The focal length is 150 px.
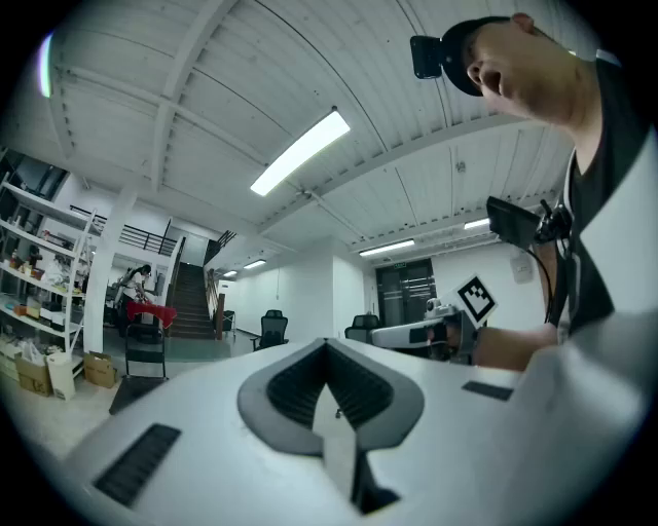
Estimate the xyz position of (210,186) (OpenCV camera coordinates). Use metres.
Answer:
(-1.743, -1.146, 1.880)

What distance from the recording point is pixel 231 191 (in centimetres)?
205.8

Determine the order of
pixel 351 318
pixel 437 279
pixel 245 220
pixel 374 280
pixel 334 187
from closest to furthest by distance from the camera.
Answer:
pixel 334 187 < pixel 245 220 < pixel 351 318 < pixel 437 279 < pixel 374 280

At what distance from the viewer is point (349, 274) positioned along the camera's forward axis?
3.71 m

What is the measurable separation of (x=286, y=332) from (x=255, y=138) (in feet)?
12.69

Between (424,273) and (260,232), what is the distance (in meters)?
4.62

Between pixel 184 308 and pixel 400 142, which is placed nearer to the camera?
pixel 400 142

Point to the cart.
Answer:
[144, 355]

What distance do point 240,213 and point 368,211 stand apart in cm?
234.9

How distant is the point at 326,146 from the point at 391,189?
1.37 m

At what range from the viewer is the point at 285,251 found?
440.5 centimetres

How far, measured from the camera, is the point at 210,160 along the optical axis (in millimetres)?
1466

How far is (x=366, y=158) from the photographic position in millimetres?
1607

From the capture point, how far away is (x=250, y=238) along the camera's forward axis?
10.092 ft

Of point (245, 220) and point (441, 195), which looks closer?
point (441, 195)

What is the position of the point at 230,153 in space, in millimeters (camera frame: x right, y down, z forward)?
(-1120, -1281, 1432)

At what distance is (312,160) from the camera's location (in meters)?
1.65

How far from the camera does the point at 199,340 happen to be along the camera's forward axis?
2.96m
